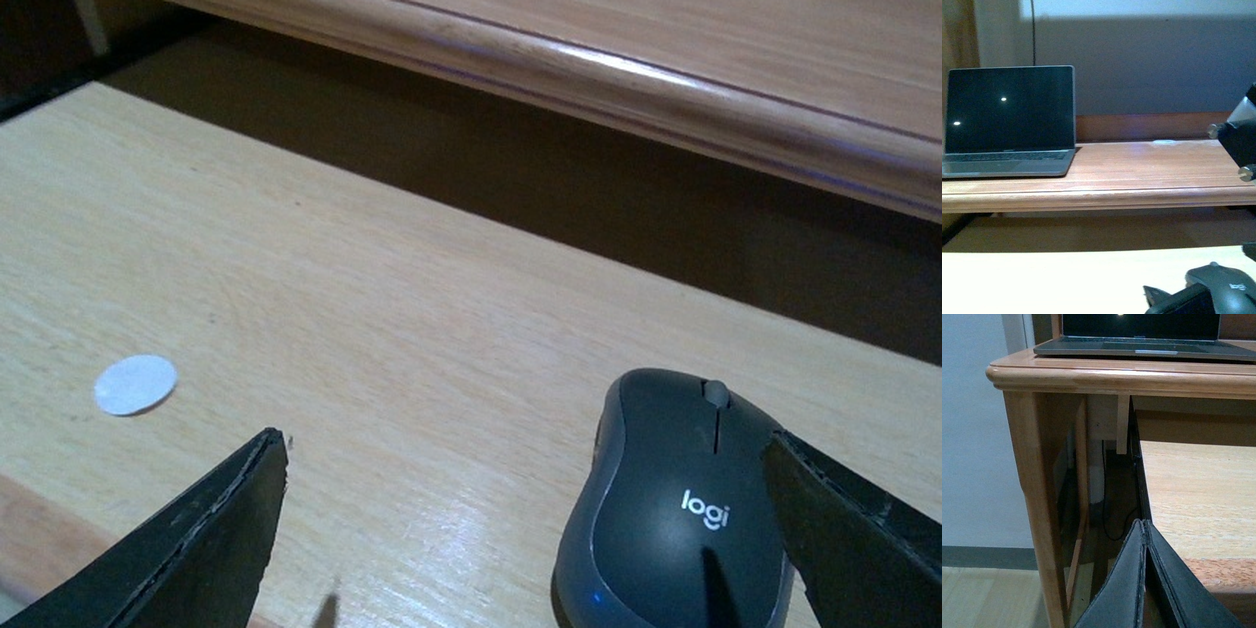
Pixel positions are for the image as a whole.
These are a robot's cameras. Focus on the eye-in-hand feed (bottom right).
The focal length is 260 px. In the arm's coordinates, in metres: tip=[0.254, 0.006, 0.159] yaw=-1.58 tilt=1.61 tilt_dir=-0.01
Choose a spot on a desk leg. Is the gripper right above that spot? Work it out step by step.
Desk leg: pixel (1033, 498)
Going straight down, the gripper lands at: (1131, 624)
Error right in the picture ≈ -0.123 m
Error up in the picture ≈ 0.233 m
Picture right, in the arm's axes = (cos(yaw), sin(yaw)) = (cos(-1.58), sin(-1.58)) = (-0.009, -1.000)
Picture up, in the arm's axes = (-sin(yaw), cos(yaw)) = (1.000, -0.009)
Move = error right × picture right + error up × picture up = -0.123 × (-0.009, -1.000) + 0.233 × (1.000, -0.009) = (0.234, 0.121) m
New position = tip + move = (0.254, 0.006) + (0.234, 0.121) = (0.488, 0.127) m
Length of the move = √(0.234² + 0.121²) = 0.263 m
Lined up (within 0.02 m)? 0.263 ≥ 0.02, so no
